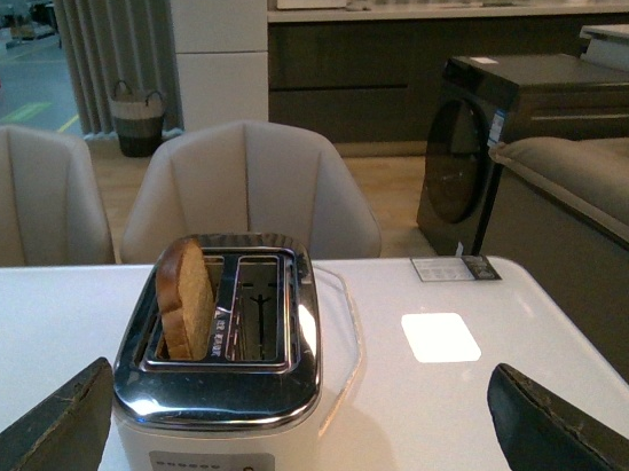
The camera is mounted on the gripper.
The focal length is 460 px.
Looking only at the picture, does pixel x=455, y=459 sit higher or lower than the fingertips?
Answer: Lower
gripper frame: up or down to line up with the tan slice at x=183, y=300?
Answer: Down
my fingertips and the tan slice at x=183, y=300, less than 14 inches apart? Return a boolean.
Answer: True
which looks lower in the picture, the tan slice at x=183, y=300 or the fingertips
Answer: The fingertips
